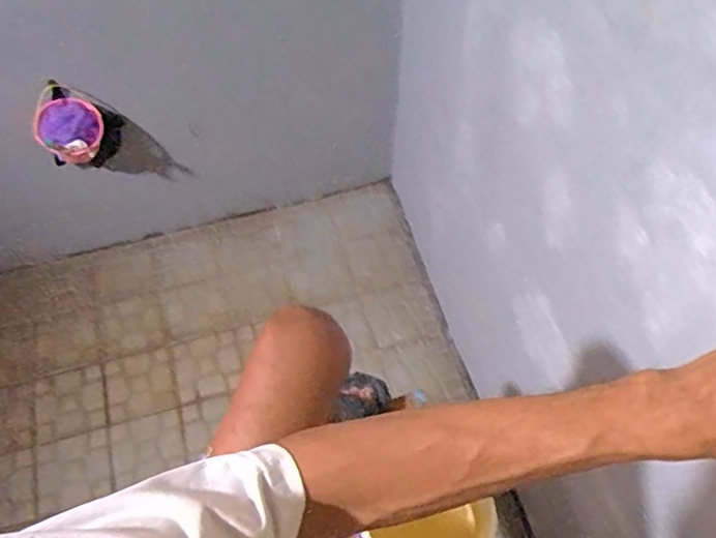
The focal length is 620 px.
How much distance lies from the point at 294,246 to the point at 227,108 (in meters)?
0.511

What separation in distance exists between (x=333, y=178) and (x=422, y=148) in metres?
0.378

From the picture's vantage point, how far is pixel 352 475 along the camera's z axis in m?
0.365

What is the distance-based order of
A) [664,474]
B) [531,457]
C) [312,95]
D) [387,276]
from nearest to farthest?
[531,457] → [664,474] → [312,95] → [387,276]

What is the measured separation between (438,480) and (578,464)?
80 millimetres

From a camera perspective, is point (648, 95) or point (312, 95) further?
point (312, 95)

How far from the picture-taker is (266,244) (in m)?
2.090

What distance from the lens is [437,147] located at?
5.700 feet

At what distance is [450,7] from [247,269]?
1057 millimetres

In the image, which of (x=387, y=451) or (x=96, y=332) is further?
(x=96, y=332)

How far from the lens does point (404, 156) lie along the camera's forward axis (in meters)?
1.920

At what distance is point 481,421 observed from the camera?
1.209 feet

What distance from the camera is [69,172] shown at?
73.49 inches

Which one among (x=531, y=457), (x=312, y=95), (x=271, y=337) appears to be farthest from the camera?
(x=312, y=95)

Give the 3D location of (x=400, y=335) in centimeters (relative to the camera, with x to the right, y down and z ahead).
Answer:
(13.2, 20.6, 192.5)

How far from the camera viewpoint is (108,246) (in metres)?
2.117

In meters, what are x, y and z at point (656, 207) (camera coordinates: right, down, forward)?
(0.375, -0.077, 0.785)

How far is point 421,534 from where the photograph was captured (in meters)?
1.091

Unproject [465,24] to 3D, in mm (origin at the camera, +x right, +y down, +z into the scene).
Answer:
(230, -525, 1339)

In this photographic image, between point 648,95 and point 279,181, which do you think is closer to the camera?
point 648,95

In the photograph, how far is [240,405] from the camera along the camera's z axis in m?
0.541

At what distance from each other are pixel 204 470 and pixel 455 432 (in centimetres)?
15.0

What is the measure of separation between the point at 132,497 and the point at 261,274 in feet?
5.678
